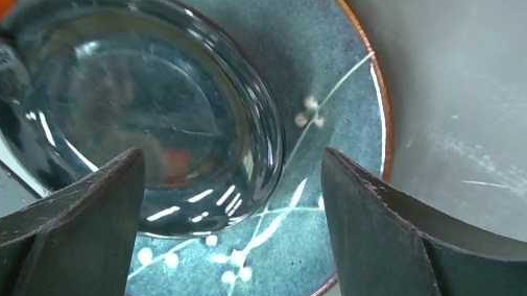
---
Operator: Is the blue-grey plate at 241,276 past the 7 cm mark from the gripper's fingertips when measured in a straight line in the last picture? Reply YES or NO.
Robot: YES
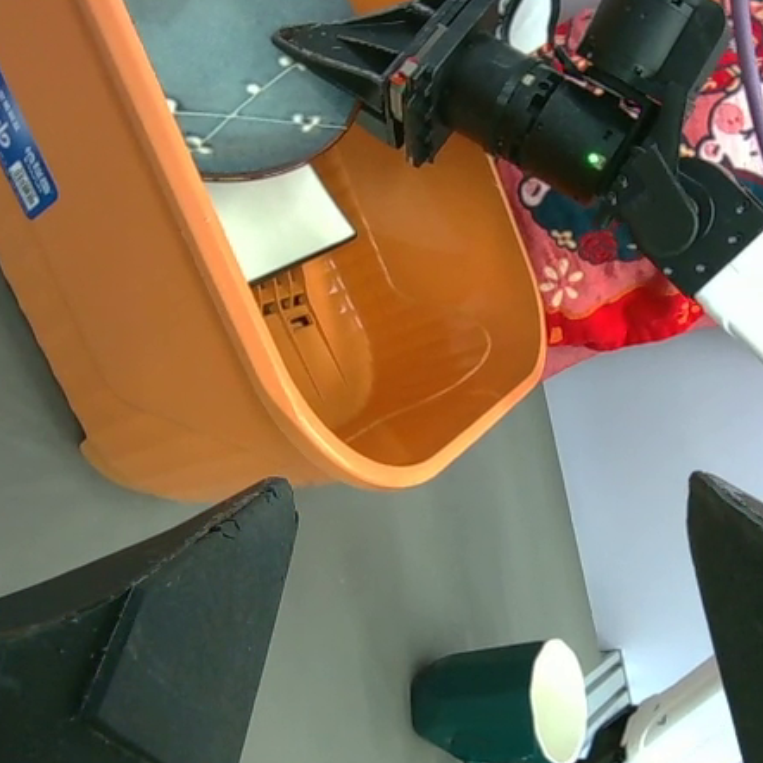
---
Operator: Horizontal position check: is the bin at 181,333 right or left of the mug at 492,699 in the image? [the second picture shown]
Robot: left
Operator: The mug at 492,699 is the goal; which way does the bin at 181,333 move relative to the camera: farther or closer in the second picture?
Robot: farther
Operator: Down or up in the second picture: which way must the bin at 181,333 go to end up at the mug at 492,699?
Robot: down
